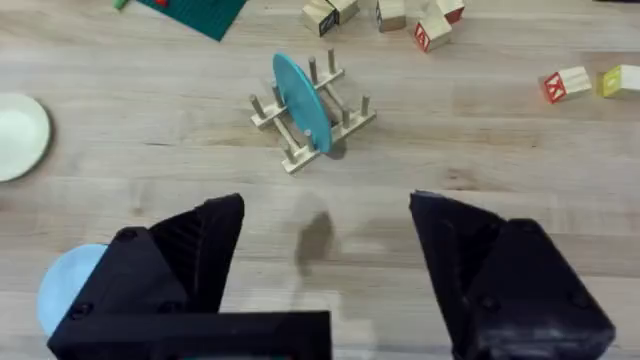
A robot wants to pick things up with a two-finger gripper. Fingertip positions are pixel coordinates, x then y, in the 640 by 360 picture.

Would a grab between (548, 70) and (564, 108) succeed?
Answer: Yes

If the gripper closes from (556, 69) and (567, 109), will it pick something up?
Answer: Yes

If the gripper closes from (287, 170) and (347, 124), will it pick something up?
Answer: No

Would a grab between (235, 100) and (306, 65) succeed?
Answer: Yes

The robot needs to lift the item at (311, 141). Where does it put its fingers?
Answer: [[293, 128], [316, 59]]

